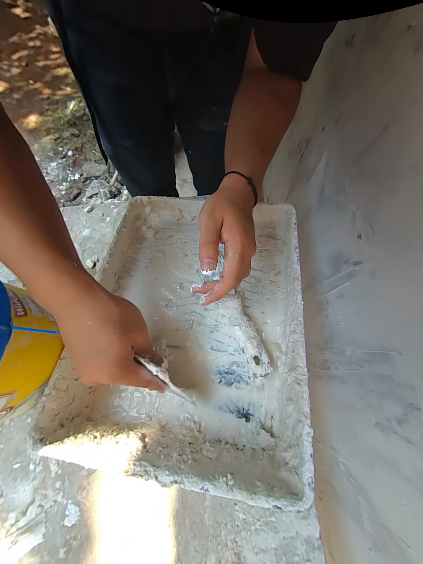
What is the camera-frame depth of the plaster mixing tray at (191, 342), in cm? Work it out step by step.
Edges: (194, 196), (194, 490)
Real size across the line of sight ≈ 43.7 cm
Size in the image = 490 - 196 = 294 px
Focal length ≈ 180 px
Distance from the camera = focal length · real size / size in the image = 180 · 43.7 / 294 = 26.8 cm
